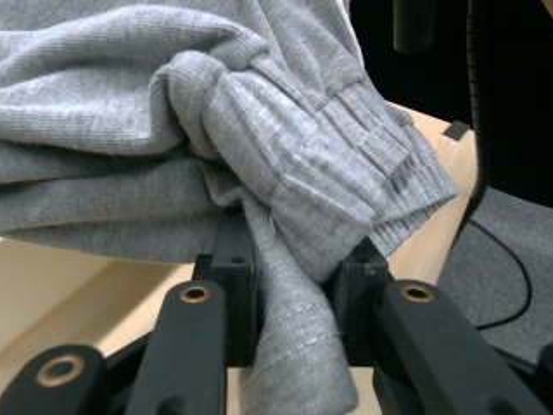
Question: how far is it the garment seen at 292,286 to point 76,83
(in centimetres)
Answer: ~7.6 centimeters

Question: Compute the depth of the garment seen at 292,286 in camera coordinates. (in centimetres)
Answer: ~8.2 centimeters

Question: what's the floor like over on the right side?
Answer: it looks like grey carpet with a dark cable lying on it.

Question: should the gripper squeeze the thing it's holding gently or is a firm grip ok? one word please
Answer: firm

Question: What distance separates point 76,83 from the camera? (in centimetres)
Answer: ~9.5 centimeters

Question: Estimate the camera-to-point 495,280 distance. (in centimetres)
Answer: ~118.9 centimeters

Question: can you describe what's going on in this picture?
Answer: a black gripper is pinching part of a grey, ribbed-edge piece of clothing that's bunched up over a light wood surface. off to the right there's something dark, plus a grey floor with a black cable on it.

